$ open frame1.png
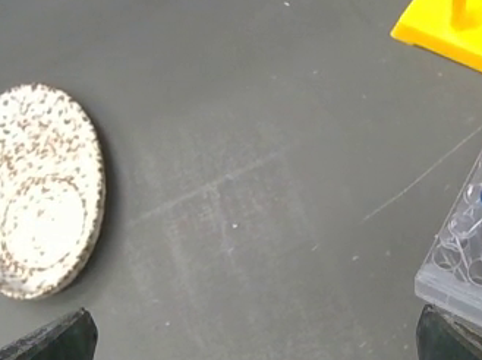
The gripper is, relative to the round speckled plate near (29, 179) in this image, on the right.
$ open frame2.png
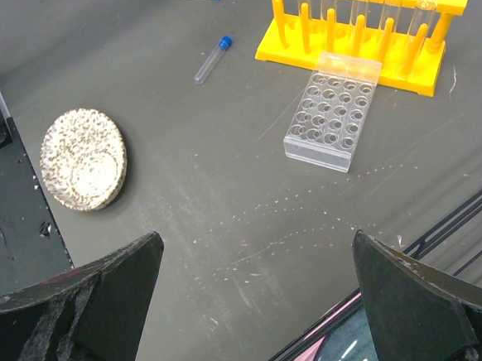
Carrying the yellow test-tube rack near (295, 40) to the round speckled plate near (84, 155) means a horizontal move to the left in the frame.
